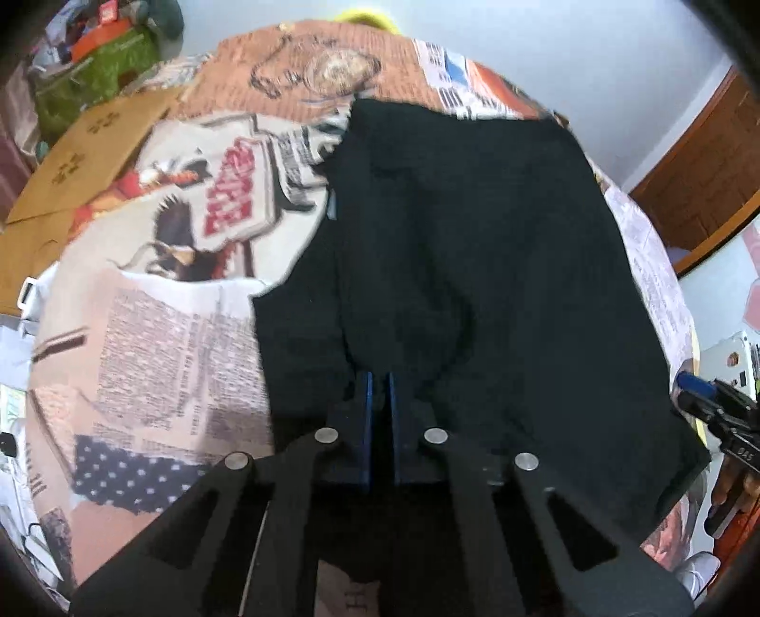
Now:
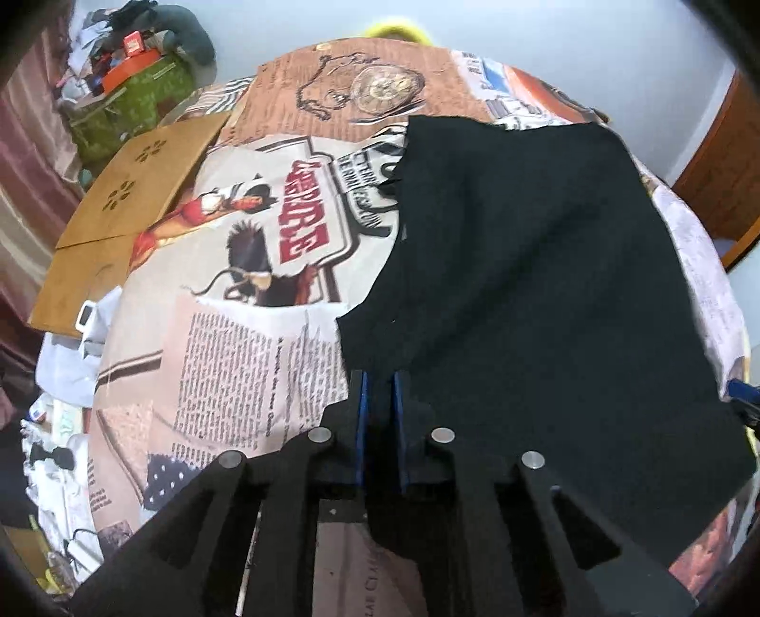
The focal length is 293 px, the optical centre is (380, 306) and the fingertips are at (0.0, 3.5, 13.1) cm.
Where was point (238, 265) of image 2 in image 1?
[162, 238]
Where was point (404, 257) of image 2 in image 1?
[334, 237]
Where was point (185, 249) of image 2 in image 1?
[116, 222]
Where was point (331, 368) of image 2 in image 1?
[240, 345]
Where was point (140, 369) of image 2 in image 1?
[67, 345]
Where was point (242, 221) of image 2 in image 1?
[172, 195]
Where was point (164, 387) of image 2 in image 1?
[87, 365]
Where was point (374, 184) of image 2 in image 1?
[309, 162]
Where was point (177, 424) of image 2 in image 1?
[98, 402]
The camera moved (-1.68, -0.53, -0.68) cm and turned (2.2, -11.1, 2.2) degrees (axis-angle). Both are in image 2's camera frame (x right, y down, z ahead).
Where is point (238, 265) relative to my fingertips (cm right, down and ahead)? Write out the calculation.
Same point in image 1: (162, 238)
Lens distortion: too large to triangulate
Depth by eye ≈ 19.1 cm
Right of the camera ≈ -10.2 cm
Down from the camera ≈ -3.0 cm
Offset = (right, down, depth) - fingertips = (-10.2, -3.0, 19.1) - (0.0, 3.5, 13.1) = (-10.2, -6.5, 6.0) cm
Between the fingers? no
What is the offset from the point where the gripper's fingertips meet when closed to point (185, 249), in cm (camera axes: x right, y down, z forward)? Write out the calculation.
Same point in image 1: (116, 222)
Lens distortion: too large to triangulate
Depth by eye ≈ 19.6 cm
Right of the camera ≈ -15.9 cm
Down from the camera ≈ -4.7 cm
Offset = (right, down, depth) - fingertips = (-15.9, -4.7, 19.6) - (0.0, 3.5, 13.1) = (-15.9, -8.2, 6.5) cm
Between the fingers? no
